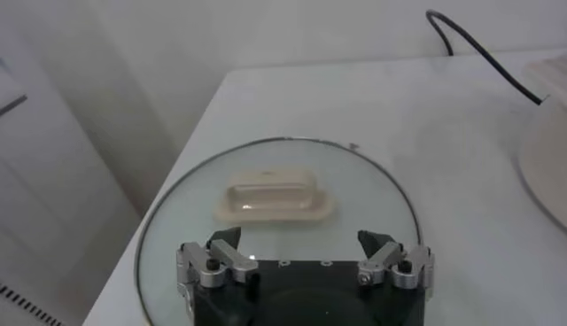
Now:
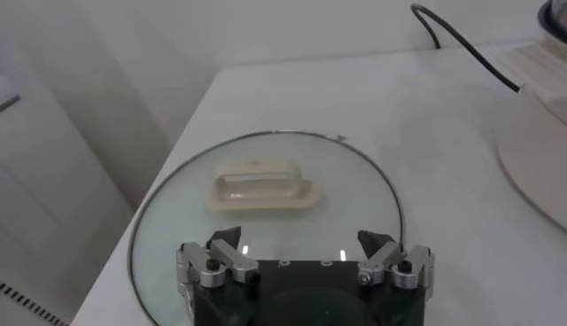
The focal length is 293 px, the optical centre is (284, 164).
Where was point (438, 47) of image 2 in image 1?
[452, 54]
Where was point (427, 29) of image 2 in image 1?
[440, 36]
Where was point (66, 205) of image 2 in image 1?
[71, 208]
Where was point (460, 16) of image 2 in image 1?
[474, 23]
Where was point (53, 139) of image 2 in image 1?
[59, 140]
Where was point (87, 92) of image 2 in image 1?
[94, 93]
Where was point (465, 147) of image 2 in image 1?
[482, 159]
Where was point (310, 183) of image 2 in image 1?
[324, 195]
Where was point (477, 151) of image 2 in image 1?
[495, 163]
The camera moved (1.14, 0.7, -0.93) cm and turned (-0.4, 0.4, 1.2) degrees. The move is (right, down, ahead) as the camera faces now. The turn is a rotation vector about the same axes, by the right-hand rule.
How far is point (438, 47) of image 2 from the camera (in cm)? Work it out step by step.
In image 1: (452, 54)
Lens distortion: small
Corrected for the turn = (452, 54) rotated by (0.4, -0.4, -1.2) degrees = (447, 49)
Shift in x = 447 - 438 = 9 px, too small to triangulate
Depth by eye ≈ 57.8 cm
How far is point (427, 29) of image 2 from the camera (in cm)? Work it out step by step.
In image 1: (440, 36)
Lens distortion: small
Corrected for the turn = (440, 36) rotated by (0.4, -0.4, -1.2) degrees = (435, 31)
Shift in x = 435 - 427 = 8 px, too small to triangulate
Depth by eye ≈ 55.5 cm
